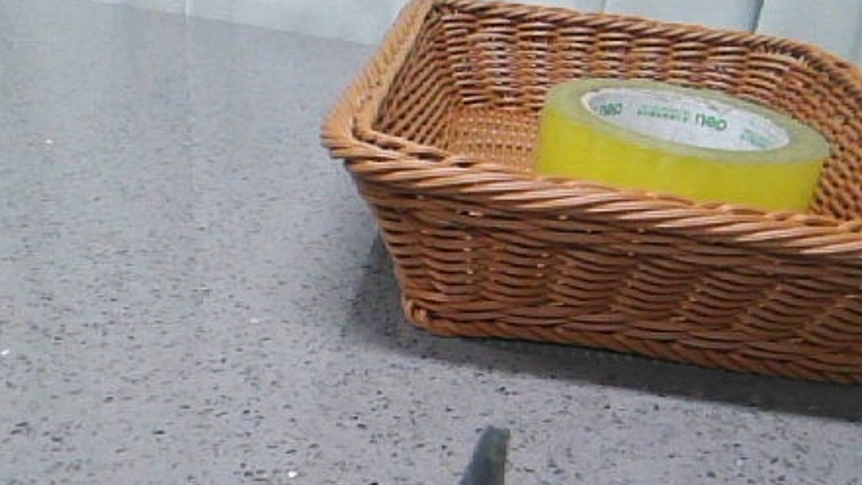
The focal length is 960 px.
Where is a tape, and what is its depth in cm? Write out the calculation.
Pixel: (612, 149)
Endpoints: (543, 118), (822, 164)
Apparent span = sqrt((822 - 543)^2 + (164 - 118)^2) = 283 px
Actual span: about 10.4 cm
Distance = focal length * actual span / apparent span = 960 * 10.4 / 283 = 35.3 cm
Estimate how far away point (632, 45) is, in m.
0.57
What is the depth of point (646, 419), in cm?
29.7
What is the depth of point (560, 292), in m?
0.30
